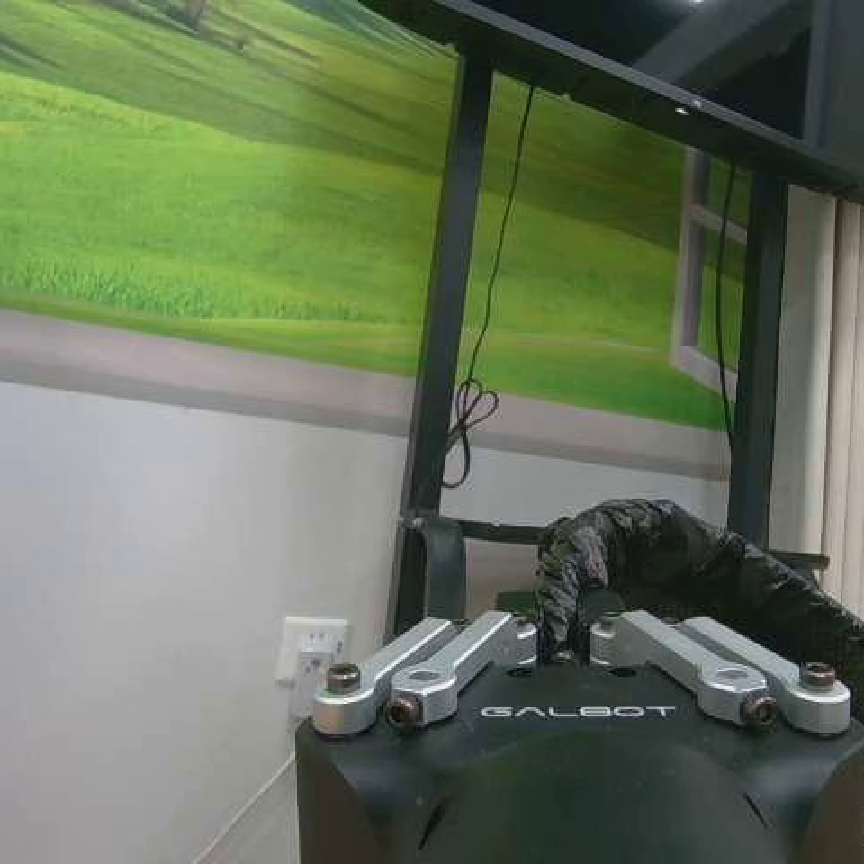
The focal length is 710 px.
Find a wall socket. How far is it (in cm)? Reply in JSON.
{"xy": [306, 634], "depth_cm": 92.4}
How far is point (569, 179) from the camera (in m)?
1.124
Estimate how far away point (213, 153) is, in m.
0.926
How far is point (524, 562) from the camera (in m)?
1.054
